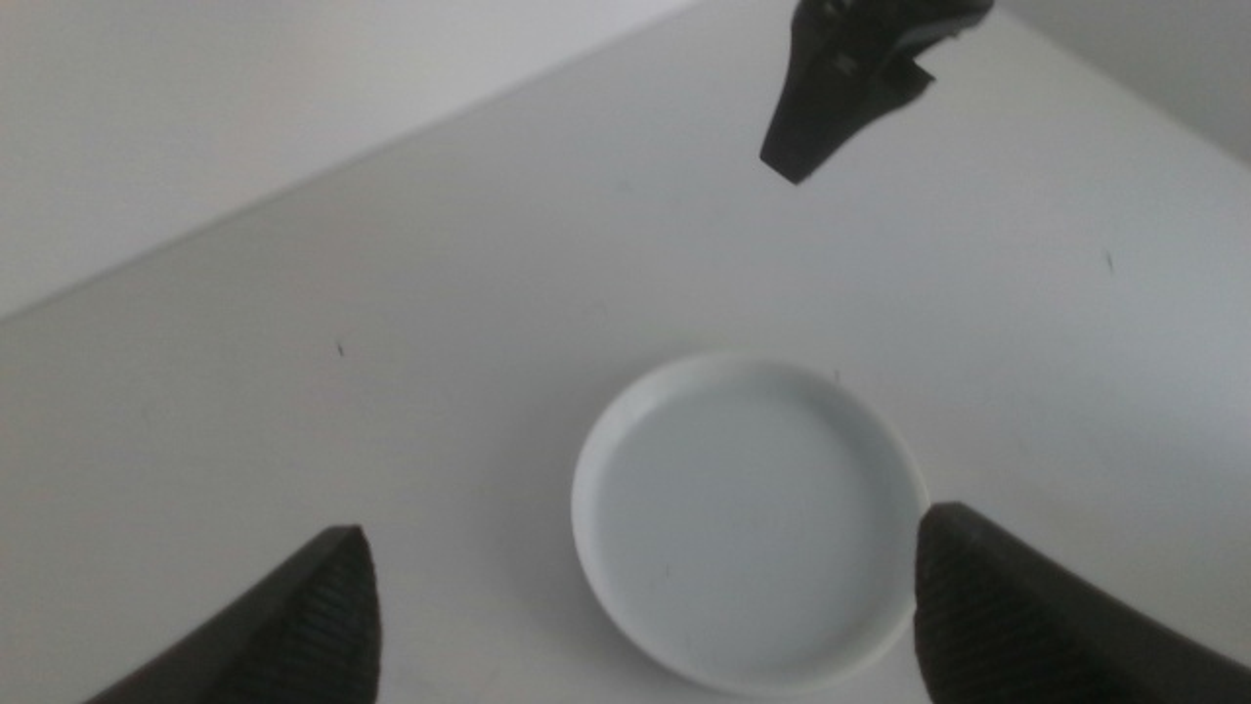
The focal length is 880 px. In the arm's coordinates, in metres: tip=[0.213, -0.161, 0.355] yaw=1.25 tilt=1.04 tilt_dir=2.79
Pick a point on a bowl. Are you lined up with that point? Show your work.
Bowl: at (646, 607)
Where the gripper would land if it went straight down: below the image
Gap right in the image: about 0.019 m
Gap up in the image: about 0.135 m
Image right, in the arm's axes = (cos(yaw), sin(yaw)) = (cos(1.25), sin(1.25)) = (0.315, 0.949)
Image up, in the arm's axes = (-sin(yaw), cos(yaw)) = (-0.949, 0.315)
Move = gap right * image right + gap up * image up = 0.019 * (0.315, 0.949) + 0.135 * (-0.949, 0.315) = (-0.122, 0.061) m
Goal = tip + move = (0.213, -0.161) + (-0.122, 0.061) = (0.091, -0.100) m
Length of the move = sqrt((-0.122)^2 + 0.061^2) = 0.136 m
Lined up (within 0.02 m)? 0.136 >= 0.02, so no
